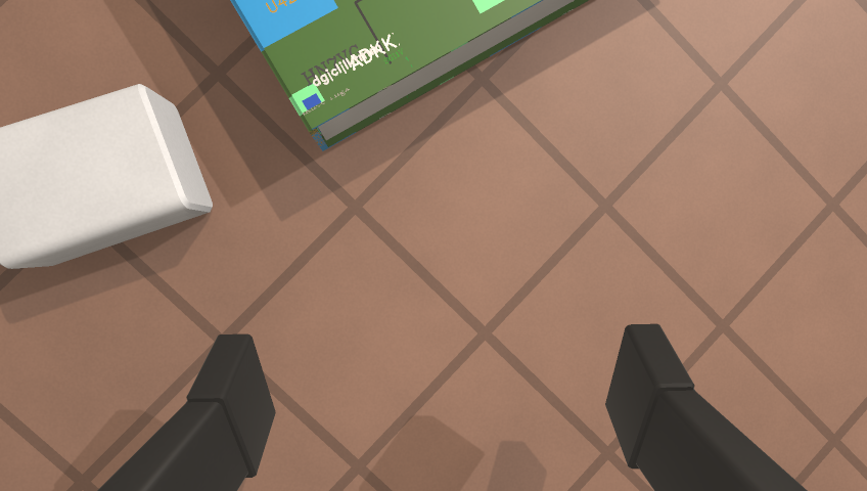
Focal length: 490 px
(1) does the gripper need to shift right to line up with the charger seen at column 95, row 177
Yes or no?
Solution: No
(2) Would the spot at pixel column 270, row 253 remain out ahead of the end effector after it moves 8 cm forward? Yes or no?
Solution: No
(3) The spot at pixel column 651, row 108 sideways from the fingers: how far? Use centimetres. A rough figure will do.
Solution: Right: 7 cm
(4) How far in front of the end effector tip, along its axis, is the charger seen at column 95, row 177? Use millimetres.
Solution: 31 mm
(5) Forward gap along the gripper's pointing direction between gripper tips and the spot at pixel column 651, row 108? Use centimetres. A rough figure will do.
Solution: 7 cm
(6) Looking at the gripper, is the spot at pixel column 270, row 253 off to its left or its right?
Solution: Left
